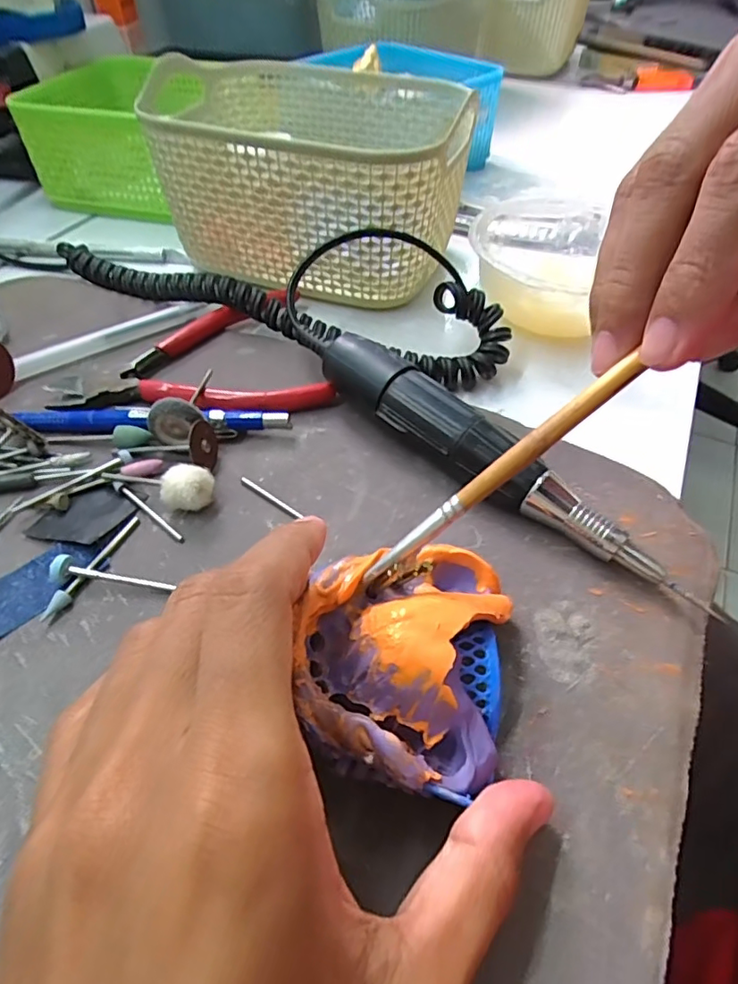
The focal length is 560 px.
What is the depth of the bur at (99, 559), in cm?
19.7
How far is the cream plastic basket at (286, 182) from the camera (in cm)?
32.0
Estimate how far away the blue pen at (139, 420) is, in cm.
24.0
